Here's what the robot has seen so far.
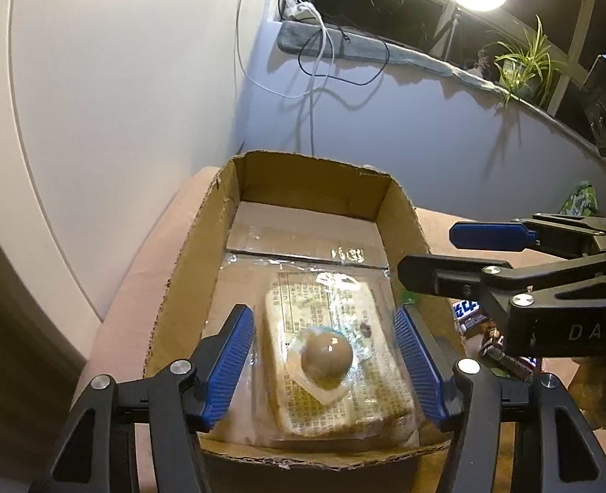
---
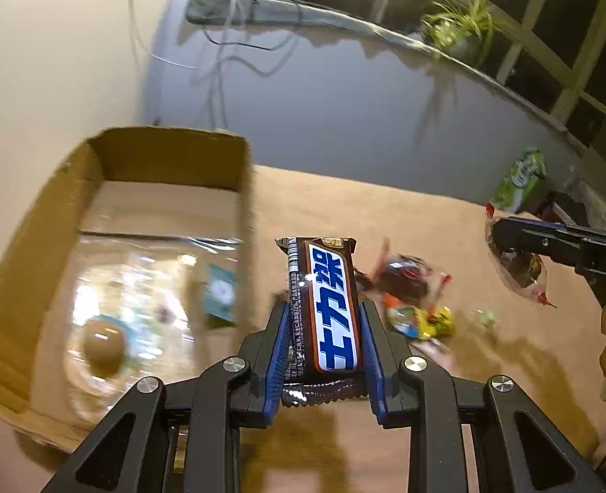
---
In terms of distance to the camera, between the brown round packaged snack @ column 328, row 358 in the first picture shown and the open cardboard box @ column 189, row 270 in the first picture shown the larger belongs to the open cardboard box.
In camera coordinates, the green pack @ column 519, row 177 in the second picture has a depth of 766 millimeters.
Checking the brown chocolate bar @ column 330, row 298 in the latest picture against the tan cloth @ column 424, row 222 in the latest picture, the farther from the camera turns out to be the tan cloth.
